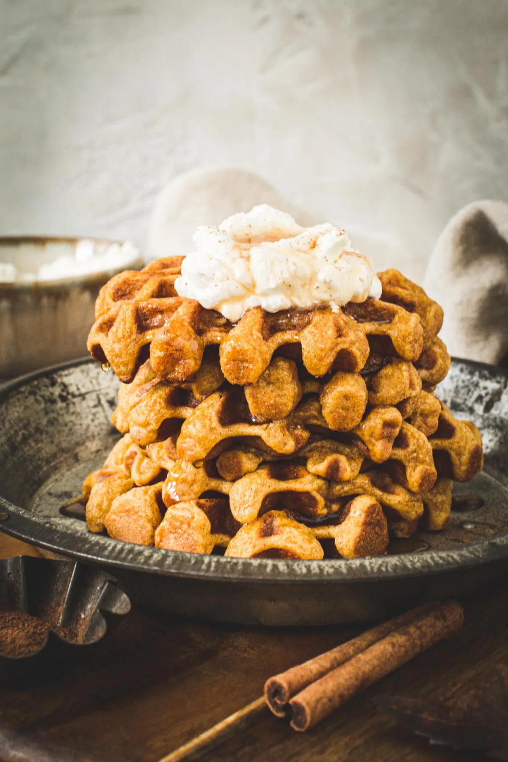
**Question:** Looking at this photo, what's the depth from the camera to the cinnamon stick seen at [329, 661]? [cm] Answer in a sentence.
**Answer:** The depth is 30.7 cm.

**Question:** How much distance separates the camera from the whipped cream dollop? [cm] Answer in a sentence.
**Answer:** The whipped cream dollop sits about 34.3 cm away.

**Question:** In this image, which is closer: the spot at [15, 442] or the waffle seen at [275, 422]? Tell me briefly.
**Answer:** Should be the waffle seen at [275, 422].

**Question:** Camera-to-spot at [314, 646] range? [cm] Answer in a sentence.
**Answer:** The spot at [314, 646] sits about 32.6 cm away.

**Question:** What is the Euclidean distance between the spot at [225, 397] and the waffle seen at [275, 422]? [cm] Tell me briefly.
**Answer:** approx 2.0 cm

